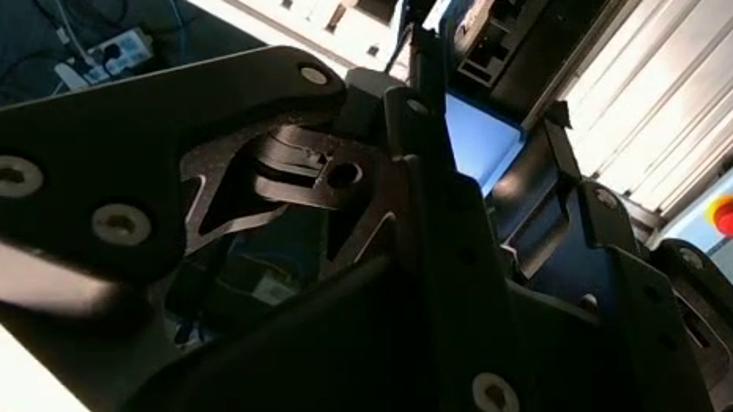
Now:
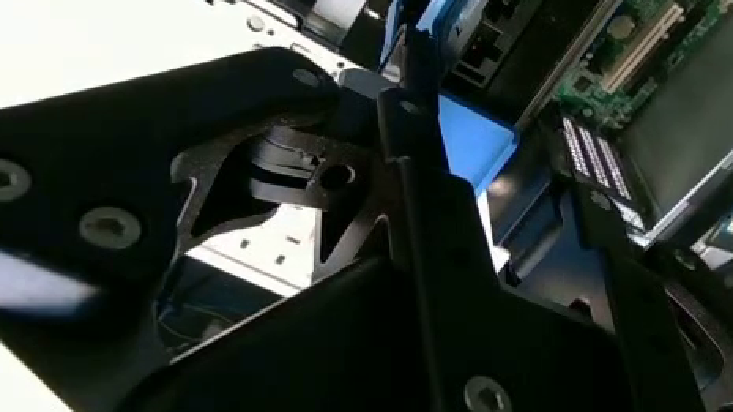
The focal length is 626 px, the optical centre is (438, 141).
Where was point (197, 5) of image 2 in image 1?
out of view
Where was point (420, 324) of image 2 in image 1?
on the gripper
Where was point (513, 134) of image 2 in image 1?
moved
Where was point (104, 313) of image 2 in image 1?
on the gripper
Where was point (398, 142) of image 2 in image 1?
on the gripper
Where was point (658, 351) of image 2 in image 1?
on the gripper
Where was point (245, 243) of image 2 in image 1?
hidden
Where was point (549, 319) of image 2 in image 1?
on the gripper
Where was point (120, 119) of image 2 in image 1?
on the gripper
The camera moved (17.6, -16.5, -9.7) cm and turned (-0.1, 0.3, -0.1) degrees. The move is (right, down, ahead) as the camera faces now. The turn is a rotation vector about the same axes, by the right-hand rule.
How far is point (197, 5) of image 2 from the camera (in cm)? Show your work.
In image 1: out of view, so can't triangulate
Depth by eye ≈ 32.6 cm
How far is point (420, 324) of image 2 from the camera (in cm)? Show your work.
In image 1: it moves with the camera, so can't triangulate
Depth by eye ≈ 7.2 cm
